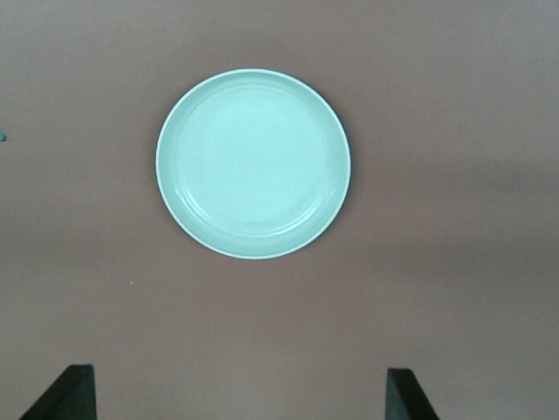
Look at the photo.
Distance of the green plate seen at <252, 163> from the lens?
Approximately 52 cm.
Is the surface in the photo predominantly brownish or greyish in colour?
Yes, the surface is predominantly a brownish-grey colour.
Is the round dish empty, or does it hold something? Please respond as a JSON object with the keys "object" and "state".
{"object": "round dish", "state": "empty"}
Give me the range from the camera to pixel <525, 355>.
Approximately 59 cm.
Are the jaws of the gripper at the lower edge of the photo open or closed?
The gripper is open, as its two jaws are set well apart.
